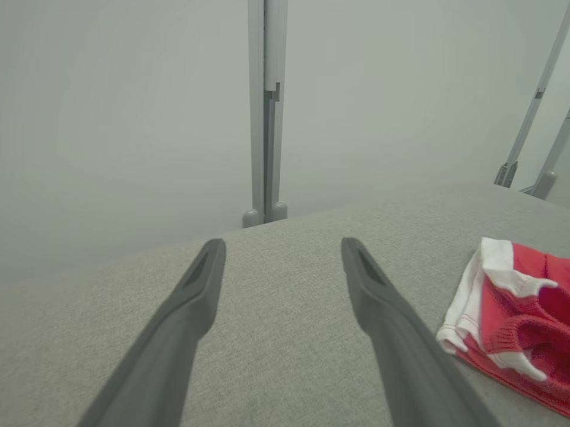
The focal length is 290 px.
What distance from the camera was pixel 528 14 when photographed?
0.790 metres

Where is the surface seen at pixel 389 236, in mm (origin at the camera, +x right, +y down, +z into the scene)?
(121, 27, 337)

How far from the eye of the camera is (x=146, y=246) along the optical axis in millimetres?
576

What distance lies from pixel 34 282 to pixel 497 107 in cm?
119.0

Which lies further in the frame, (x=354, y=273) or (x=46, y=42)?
(x=46, y=42)

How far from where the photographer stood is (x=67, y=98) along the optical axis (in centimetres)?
42.3

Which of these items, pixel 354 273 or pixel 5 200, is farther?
pixel 5 200

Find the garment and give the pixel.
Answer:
(560,319)

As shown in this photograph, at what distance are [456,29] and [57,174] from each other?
2.952 feet

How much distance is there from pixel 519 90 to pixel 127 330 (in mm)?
1232

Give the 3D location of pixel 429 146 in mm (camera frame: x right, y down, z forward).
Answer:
(421, -195, 853)

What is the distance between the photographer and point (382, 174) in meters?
0.819

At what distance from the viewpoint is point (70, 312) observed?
23.0cm

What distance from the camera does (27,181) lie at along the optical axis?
0.439 m

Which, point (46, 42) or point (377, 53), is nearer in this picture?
point (46, 42)

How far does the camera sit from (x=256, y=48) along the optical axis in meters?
0.525

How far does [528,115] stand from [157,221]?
4.098 feet

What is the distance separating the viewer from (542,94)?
3.207 feet
